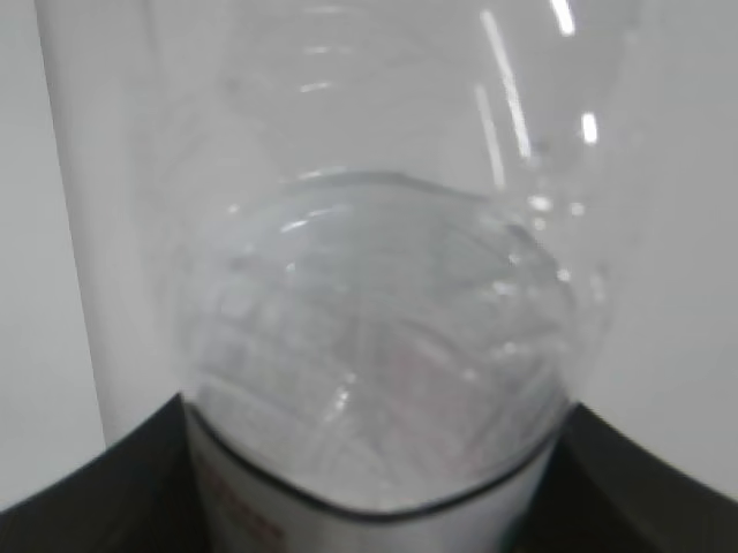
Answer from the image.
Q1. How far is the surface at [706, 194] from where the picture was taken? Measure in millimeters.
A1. about 357 mm

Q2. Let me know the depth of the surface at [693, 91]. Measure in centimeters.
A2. about 36.8 cm

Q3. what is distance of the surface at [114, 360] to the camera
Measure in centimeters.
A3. about 46.9 cm

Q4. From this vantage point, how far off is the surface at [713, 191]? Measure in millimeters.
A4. about 356 mm

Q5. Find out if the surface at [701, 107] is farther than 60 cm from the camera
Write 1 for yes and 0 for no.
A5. 0

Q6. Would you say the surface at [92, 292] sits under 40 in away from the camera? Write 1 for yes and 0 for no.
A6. 1

